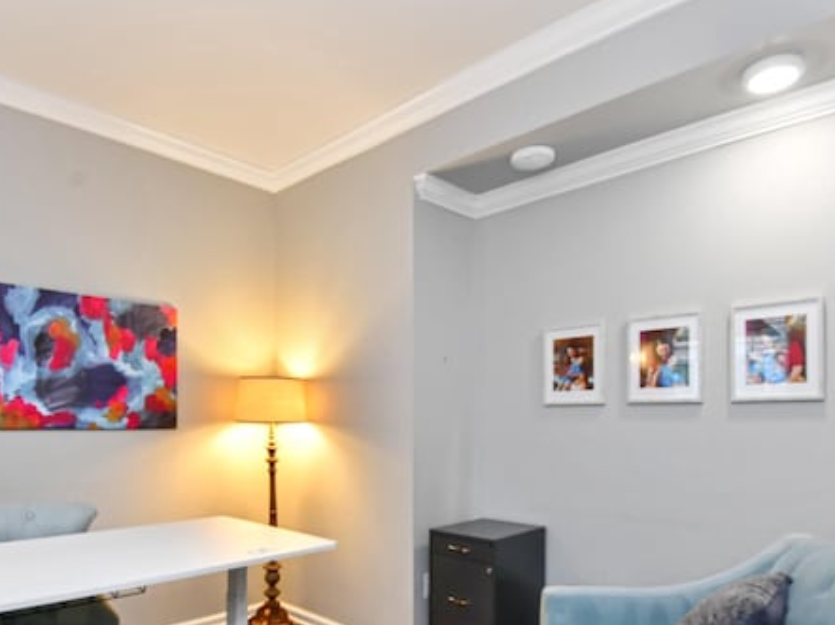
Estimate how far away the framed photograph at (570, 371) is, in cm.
295.1
